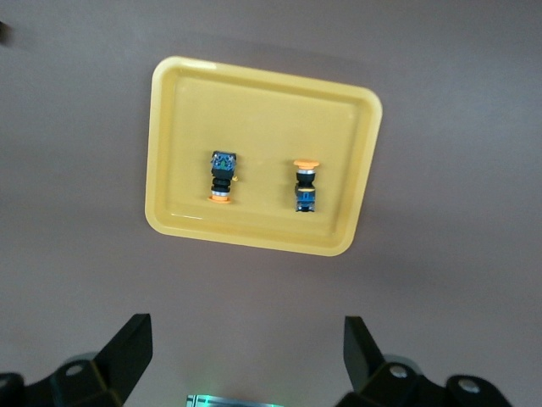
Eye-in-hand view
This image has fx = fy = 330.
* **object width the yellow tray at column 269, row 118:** 33 centimeters
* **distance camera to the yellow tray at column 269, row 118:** 50 centimeters
